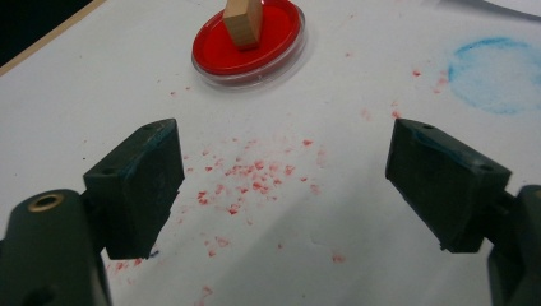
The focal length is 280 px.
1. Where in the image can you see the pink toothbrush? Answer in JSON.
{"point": null}
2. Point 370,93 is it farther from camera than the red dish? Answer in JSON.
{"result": false}
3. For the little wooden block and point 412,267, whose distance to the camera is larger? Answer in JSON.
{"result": "little wooden block"}
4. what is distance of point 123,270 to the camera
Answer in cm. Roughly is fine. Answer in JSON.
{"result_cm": 13}
